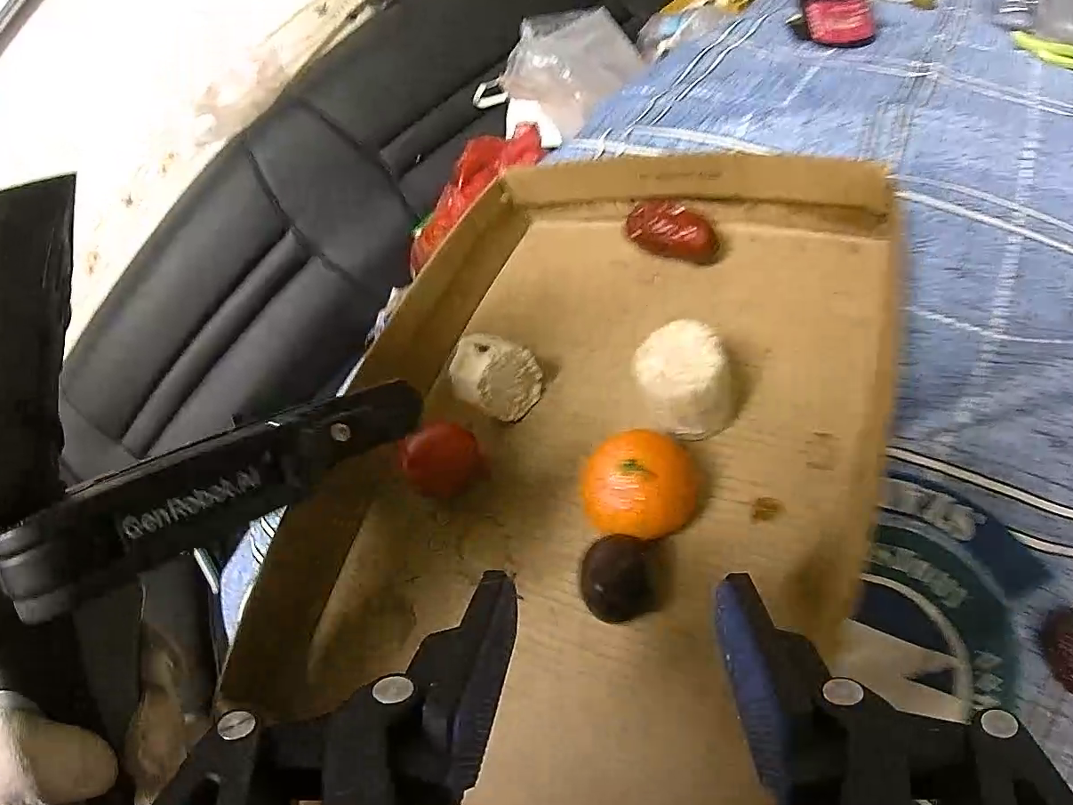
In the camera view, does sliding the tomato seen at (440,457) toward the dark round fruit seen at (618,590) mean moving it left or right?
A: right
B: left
A

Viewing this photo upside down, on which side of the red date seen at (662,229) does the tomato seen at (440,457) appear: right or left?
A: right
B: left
A

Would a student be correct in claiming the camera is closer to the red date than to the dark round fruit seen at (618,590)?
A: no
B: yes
A

